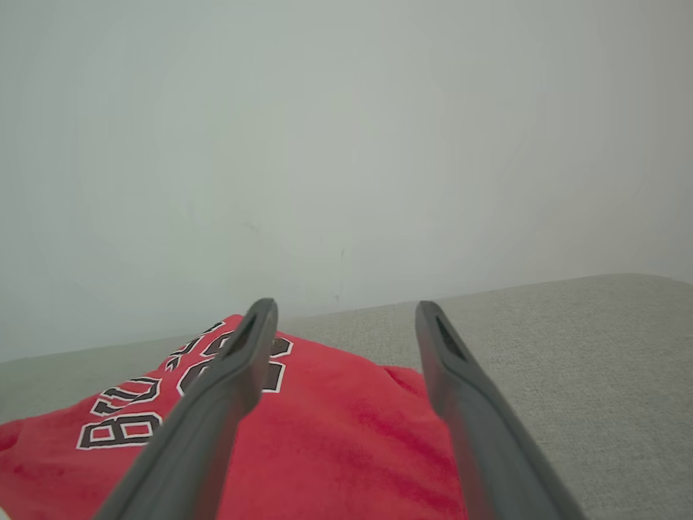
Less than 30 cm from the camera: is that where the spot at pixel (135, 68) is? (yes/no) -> No.
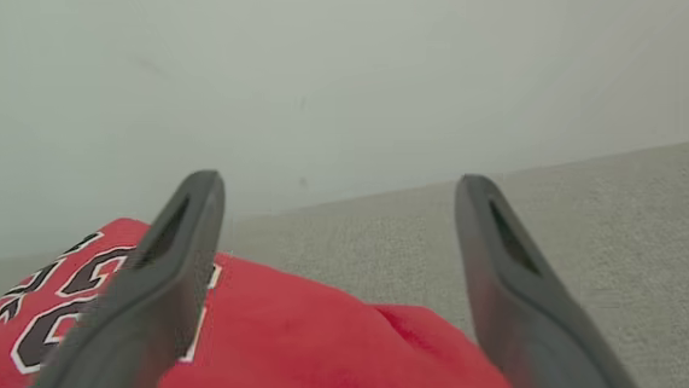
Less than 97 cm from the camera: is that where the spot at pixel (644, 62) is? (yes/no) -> Yes.
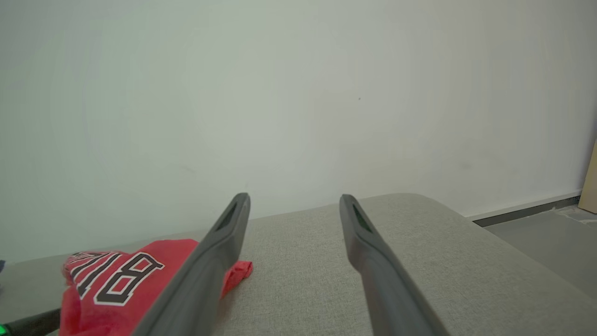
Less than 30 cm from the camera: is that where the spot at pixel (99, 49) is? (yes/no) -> No.
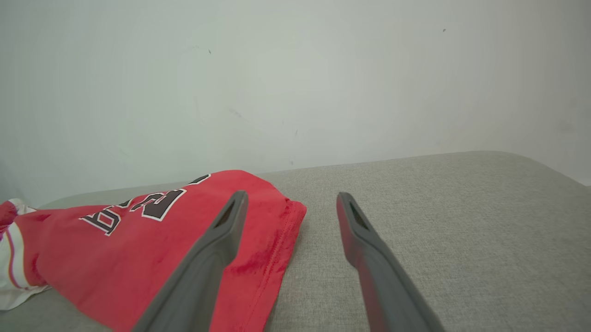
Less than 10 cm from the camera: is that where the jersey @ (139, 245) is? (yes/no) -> No.
